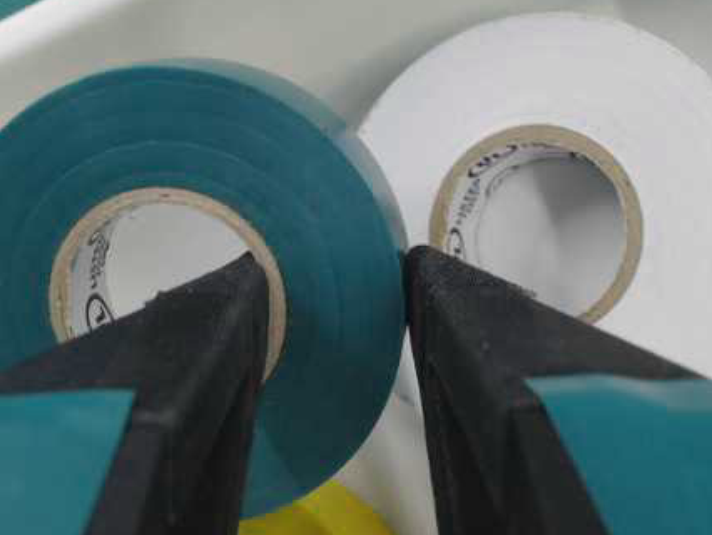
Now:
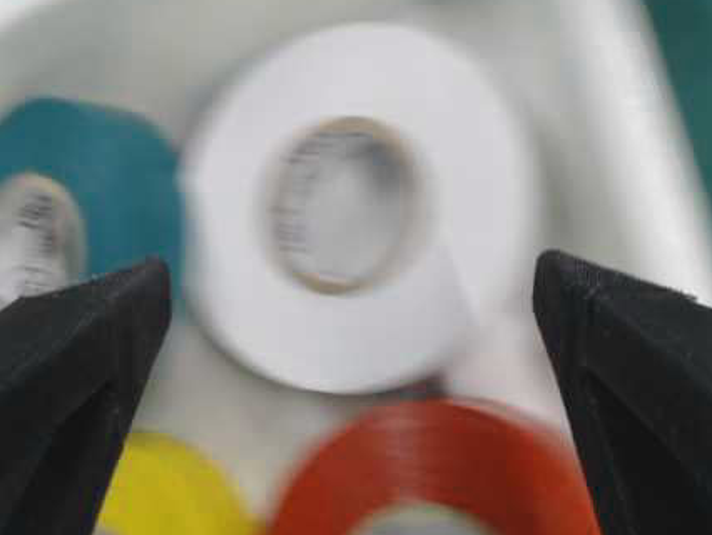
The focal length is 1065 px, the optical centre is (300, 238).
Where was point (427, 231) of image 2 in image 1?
[632, 264]
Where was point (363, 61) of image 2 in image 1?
[555, 57]
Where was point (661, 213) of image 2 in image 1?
out of view
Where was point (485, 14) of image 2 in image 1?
[693, 4]
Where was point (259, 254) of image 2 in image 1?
hidden
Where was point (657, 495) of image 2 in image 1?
on the gripper
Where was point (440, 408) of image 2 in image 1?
hidden
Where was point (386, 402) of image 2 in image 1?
hidden
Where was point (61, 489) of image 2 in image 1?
on the gripper
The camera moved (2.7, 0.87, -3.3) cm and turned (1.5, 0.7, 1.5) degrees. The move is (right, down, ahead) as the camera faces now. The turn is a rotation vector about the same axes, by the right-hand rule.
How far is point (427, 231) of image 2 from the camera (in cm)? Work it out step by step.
Same point in image 1: (632, 264)
Lens distortion: small
With the camera's turn undone = (632, 264) rotated by (-1.5, -0.7, -1.5) degrees = (619, 283)
Parallax in x = 619 - 427 = 192 px
Pixels from centre = 619 - 300 = 319 px
Depth = (focal length · move right - pixels from centre · move ahead) / parallax = (1065 · 2.7 - 319 · (-3.3)) / 192 = (2875.5 - (-1052.7)) / 192 = 3928.2 / 192 = 20.5 cm
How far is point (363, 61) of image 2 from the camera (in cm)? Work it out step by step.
Same point in image 1: (555, 57)
Lens distortion: small
With the camera's turn undone = (555, 57) rotated by (-1.5, -0.7, -1.5) degrees = (536, 80)
Parallax in x = 536 - 363 = 173 px
Pixels from centre = 536 - 300 = 236 px
Depth = (focal length · move right - pixels from centre · move ahead) / parallax = (1065 · 2.7 - 236 · (-3.3)) / 173 = (2875.5 - (-778.8)) / 173 = 3654.3 / 173 = 21.1 cm
